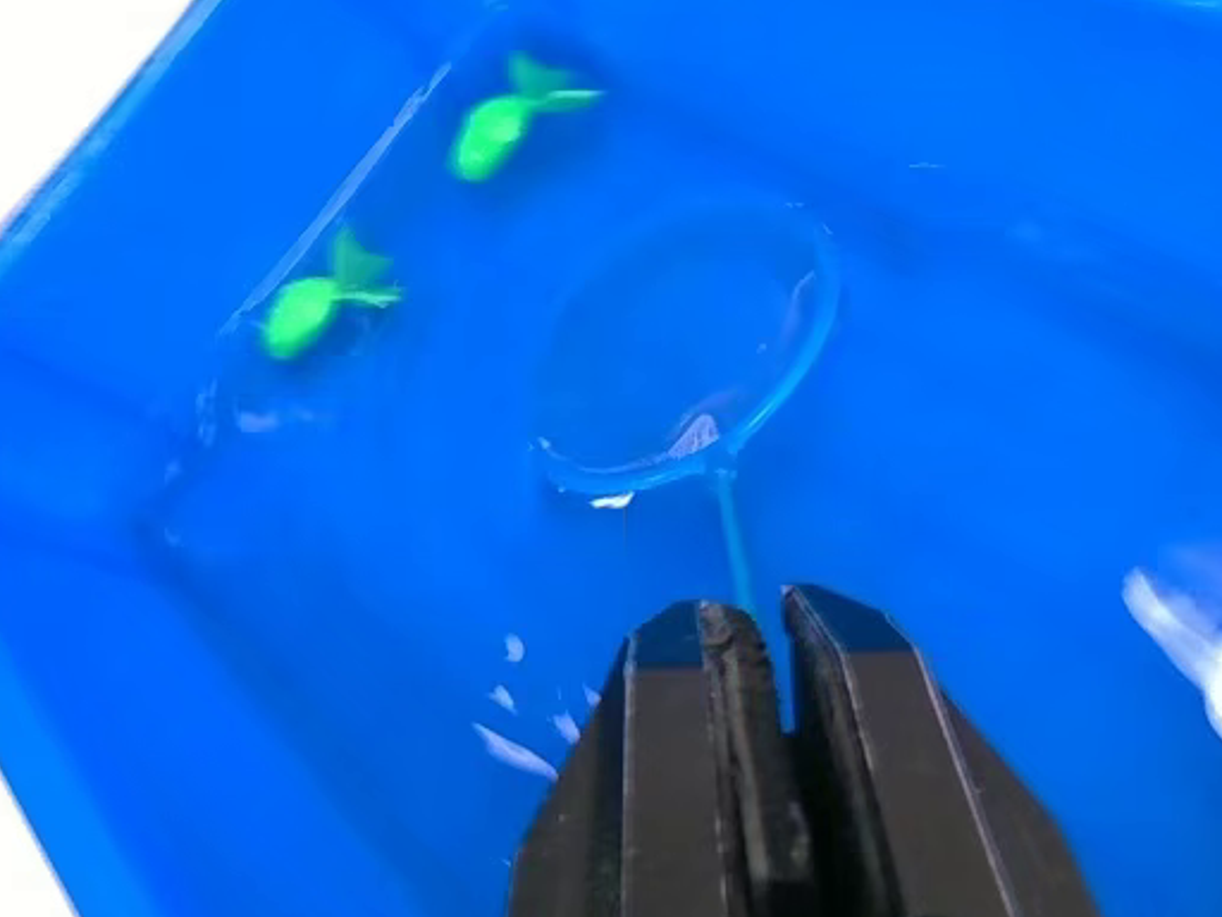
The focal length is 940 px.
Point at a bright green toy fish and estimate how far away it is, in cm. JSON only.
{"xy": [495, 127], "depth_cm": 21.4}
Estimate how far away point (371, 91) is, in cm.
21.8
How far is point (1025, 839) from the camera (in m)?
0.061
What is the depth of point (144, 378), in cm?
22.1
